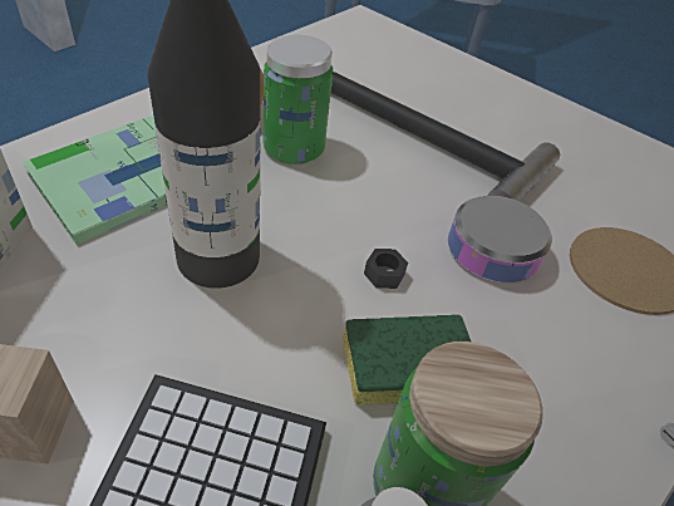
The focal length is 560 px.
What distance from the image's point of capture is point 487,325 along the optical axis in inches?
18.96

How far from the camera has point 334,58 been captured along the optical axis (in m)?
0.769

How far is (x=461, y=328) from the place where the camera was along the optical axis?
17.47 inches

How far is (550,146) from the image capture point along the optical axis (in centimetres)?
62.3

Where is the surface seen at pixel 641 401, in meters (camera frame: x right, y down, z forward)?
(0.228, 0.111, 0.449)

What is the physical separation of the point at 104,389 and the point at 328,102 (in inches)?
13.58

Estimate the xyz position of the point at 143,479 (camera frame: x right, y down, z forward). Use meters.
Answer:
(-0.124, 0.145, 0.348)

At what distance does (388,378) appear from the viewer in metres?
0.406

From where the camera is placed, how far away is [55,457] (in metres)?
0.363

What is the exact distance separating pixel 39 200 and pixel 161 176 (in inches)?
4.82

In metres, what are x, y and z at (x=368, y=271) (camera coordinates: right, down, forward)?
(0.026, 0.016, 0.497)

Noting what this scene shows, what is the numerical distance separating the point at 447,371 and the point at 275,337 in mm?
187

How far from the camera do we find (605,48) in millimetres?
2220

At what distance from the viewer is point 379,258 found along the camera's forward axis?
0.505m

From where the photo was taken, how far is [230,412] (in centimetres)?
38.6
